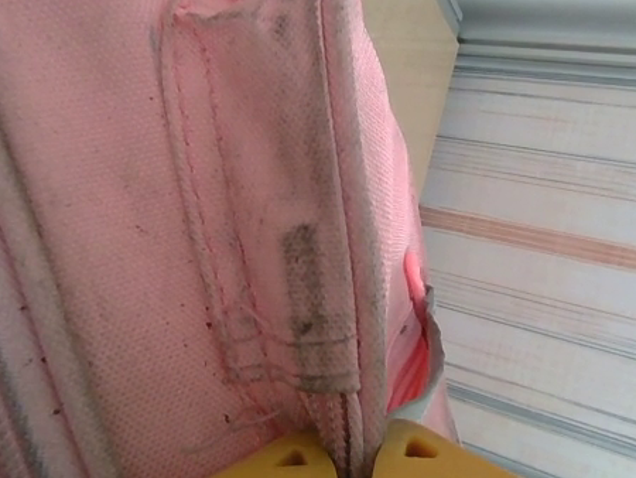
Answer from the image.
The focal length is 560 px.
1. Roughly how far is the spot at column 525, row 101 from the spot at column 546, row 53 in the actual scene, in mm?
73 mm
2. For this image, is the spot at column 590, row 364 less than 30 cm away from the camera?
no
